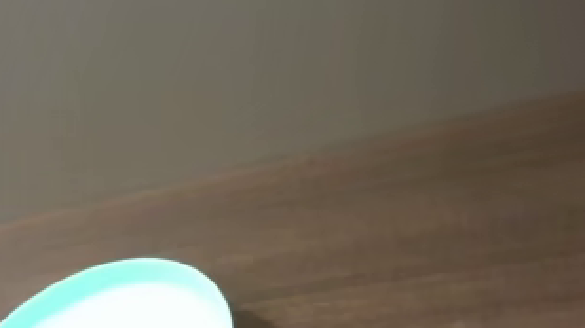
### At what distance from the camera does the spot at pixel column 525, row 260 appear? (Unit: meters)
0.402 m

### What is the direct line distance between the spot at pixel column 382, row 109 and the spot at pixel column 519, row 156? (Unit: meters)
0.140 m

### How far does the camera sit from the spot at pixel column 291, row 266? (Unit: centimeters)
45.2 cm

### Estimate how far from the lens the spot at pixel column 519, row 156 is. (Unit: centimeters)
52.4 cm

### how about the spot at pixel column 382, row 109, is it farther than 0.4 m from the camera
yep

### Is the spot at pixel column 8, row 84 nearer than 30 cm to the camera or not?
nope

